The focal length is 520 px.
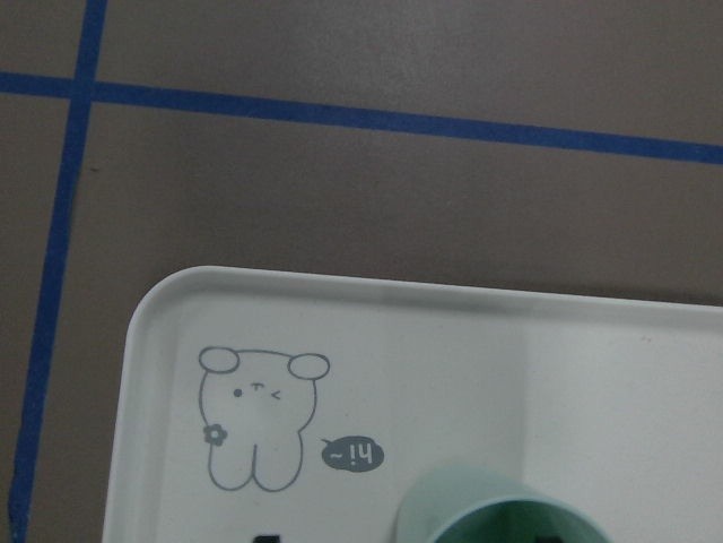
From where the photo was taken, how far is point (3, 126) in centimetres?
24.7

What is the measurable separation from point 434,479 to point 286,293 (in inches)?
4.32

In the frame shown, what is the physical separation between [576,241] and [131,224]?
21.6 centimetres

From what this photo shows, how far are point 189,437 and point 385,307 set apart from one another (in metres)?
0.107

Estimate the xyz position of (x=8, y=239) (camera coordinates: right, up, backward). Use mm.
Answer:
(-165, 14, -242)

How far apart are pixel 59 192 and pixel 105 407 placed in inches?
4.05

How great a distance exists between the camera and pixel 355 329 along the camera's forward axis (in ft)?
0.803

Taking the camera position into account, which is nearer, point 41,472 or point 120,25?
point 41,472

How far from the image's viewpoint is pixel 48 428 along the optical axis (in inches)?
9.25

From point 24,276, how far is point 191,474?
120 mm

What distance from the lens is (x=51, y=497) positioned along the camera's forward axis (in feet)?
0.761

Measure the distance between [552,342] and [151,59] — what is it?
0.238 m

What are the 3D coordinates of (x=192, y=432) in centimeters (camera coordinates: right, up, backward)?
(-7.7, -7.4, -23.6)

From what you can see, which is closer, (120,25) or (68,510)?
(68,510)

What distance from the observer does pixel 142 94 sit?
252 millimetres

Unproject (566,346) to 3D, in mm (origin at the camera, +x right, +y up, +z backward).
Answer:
(98, -37, -250)

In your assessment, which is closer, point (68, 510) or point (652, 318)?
point (68, 510)

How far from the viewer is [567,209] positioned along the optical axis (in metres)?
0.260

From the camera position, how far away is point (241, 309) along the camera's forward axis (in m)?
0.242

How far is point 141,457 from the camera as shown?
232 millimetres

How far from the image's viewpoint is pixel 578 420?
9.74 inches
